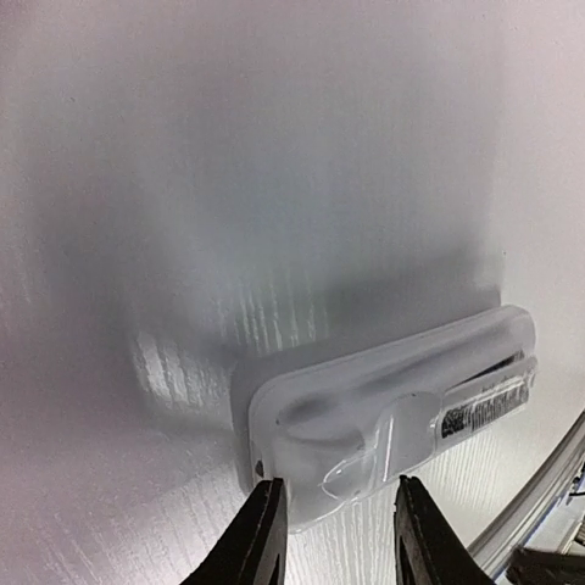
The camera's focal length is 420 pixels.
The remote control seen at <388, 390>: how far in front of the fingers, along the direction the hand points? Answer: 2.6 cm.
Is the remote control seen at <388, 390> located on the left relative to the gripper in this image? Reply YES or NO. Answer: NO.
